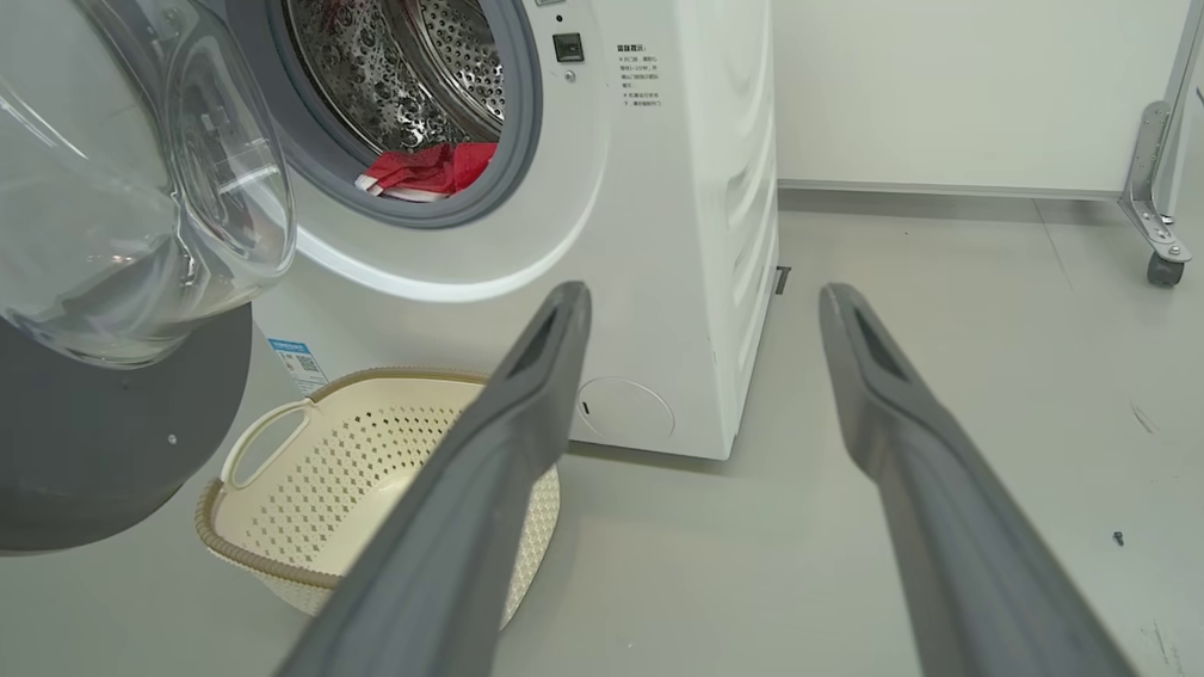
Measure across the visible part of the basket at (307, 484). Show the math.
True size ≈ 22.0 cm
Opposite edges: (246, 568), (391, 370)
Apparent size = √((391 - 246)² + (568 - 370)²) = 245 px
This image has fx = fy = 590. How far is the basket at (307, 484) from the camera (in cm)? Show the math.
Depth = focal length × true size / apparent size = 590 × 22.0 / 245 = 53.0 cm
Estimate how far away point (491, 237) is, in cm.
53.0
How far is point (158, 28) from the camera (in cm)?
35.1
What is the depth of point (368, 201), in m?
0.550
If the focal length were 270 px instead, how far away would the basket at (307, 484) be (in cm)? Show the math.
Depth = focal length × true size / apparent size = 270 × 22.0 / 245 = 24.2 cm
